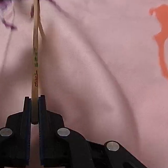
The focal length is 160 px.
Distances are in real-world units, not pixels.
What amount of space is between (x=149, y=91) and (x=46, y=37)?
0.128 m

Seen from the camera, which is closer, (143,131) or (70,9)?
(143,131)

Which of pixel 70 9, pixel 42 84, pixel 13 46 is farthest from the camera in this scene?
pixel 70 9

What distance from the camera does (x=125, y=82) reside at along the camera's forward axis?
14.3cm

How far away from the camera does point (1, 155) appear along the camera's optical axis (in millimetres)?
63

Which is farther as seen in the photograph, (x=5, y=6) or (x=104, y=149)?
(x=5, y=6)

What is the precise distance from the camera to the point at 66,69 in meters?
0.153

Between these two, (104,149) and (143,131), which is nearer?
(104,149)

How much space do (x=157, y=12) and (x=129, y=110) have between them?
14.8cm

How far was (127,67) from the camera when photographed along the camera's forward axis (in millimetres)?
151

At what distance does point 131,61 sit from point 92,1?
116 mm

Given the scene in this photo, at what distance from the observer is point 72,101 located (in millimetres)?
135

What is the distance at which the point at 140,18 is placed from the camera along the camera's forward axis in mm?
186

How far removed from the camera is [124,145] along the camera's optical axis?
114 mm

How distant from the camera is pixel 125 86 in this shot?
0.463ft

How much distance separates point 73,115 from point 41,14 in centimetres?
15.1

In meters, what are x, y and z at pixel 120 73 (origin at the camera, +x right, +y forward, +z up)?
(0.035, 0.148, 0.009)

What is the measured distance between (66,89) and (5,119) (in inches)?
2.42

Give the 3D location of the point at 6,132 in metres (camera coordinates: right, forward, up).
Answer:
(-0.039, 0.074, -0.027)

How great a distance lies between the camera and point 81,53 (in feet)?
0.527

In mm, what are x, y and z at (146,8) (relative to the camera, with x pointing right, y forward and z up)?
(96, 196, 99)

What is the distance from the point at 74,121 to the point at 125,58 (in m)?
0.081

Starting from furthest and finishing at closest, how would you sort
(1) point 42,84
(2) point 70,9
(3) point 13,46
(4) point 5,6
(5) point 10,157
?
(4) point 5,6, (2) point 70,9, (3) point 13,46, (1) point 42,84, (5) point 10,157
